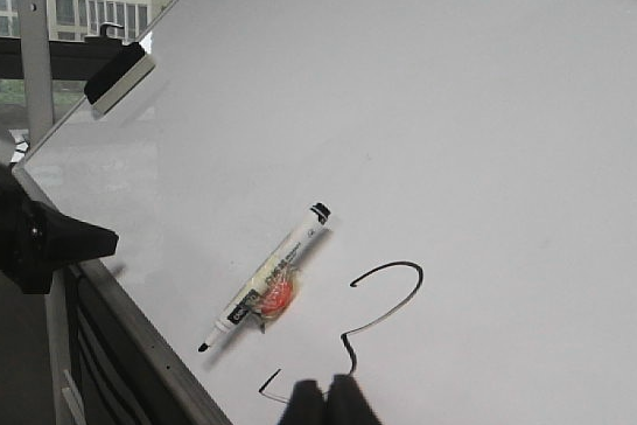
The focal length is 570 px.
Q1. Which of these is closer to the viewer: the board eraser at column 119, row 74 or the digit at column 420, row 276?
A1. the digit

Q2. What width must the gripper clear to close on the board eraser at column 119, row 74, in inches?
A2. 2.1 inches

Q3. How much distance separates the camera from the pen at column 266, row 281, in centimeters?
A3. 40.5 centimeters

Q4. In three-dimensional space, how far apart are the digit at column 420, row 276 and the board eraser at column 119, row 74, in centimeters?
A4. 63.1 centimeters

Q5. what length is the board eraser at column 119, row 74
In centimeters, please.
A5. 10.6 centimeters

